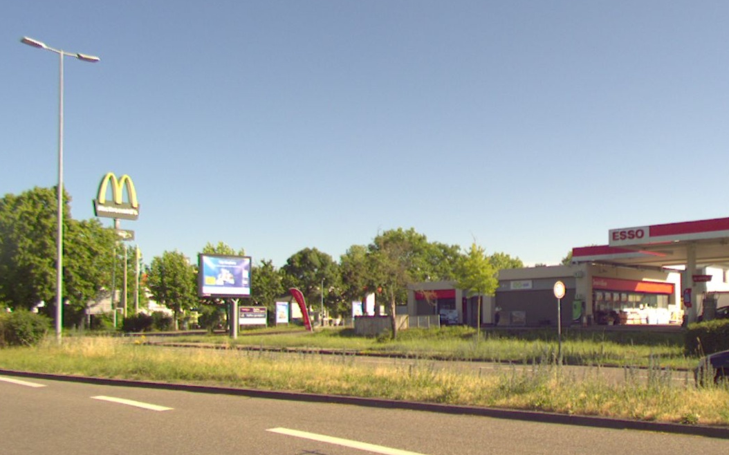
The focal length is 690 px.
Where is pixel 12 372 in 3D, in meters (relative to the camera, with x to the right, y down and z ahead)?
(-8.95, 3.71, 19.20)

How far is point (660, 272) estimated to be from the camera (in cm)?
5413

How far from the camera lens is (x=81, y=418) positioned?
11.0 meters

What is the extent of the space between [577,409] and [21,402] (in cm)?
1031

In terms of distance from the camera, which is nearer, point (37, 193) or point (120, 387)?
point (120, 387)

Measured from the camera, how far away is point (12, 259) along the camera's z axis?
286 feet

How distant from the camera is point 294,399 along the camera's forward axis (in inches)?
464

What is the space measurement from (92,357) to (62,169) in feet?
25.0

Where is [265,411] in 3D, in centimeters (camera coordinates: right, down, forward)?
(-153, 280, 1095)

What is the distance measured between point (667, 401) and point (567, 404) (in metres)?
1.30

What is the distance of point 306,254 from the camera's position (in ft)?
222

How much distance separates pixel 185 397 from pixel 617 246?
29.5 m

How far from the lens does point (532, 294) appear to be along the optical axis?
1954 inches

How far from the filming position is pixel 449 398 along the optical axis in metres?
10.1

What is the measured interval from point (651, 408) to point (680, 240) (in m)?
28.8

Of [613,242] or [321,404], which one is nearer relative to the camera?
[321,404]

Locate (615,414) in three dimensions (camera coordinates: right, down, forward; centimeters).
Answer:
(319, 231, 829)

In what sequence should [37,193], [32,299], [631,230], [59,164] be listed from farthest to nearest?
[37,193]
[32,299]
[631,230]
[59,164]

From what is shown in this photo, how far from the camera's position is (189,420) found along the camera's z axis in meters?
10.5

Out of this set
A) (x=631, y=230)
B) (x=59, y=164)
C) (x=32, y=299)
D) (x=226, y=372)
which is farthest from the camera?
(x=32, y=299)

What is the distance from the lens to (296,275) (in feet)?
217

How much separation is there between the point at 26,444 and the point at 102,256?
80.9 metres

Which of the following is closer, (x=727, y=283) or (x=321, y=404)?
(x=321, y=404)
